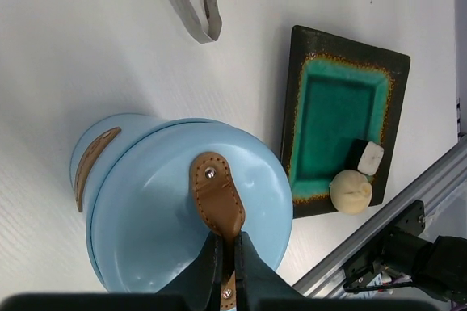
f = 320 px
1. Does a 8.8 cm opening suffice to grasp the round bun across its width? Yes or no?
Yes
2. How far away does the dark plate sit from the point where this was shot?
About 38.3 cm
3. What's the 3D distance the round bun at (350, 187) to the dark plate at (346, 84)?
About 12.7 cm
